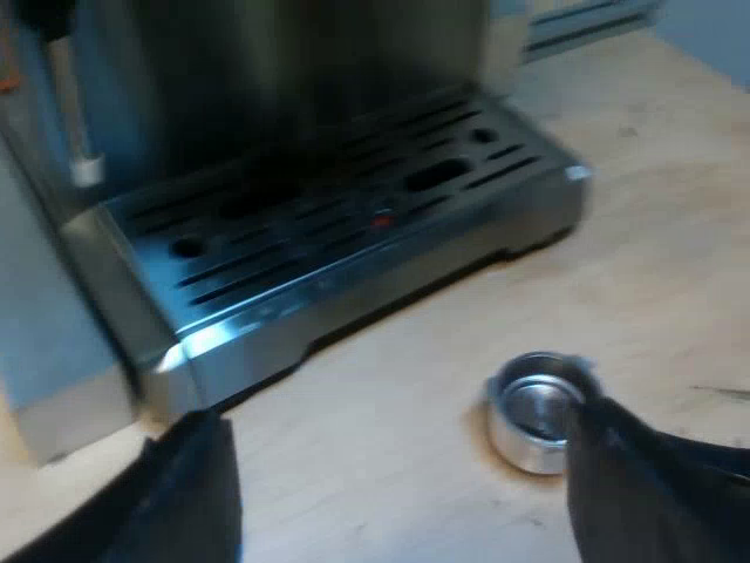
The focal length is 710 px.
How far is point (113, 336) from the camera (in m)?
0.370
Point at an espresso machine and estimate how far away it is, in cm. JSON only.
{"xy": [251, 176], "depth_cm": 45.2}
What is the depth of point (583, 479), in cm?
11.4
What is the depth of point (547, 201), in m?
0.475
